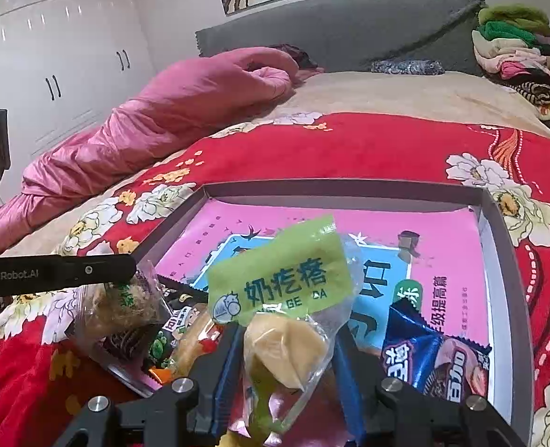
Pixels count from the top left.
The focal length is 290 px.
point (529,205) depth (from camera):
8.0in
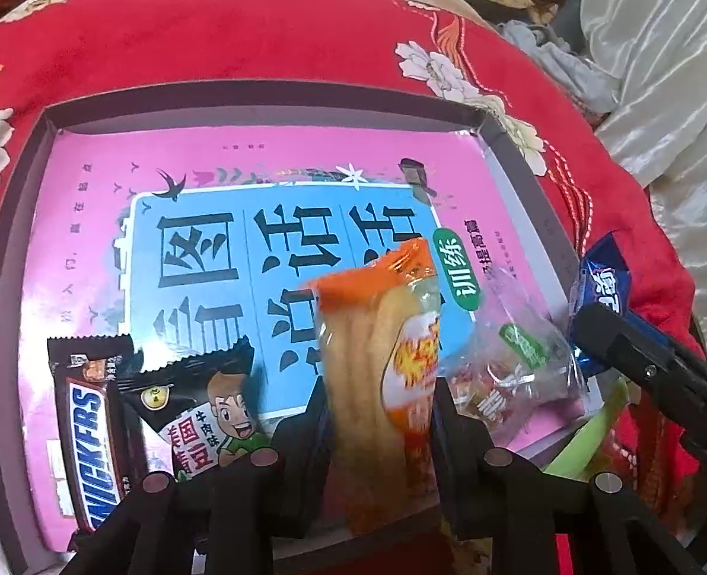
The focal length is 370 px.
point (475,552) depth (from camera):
4.0in
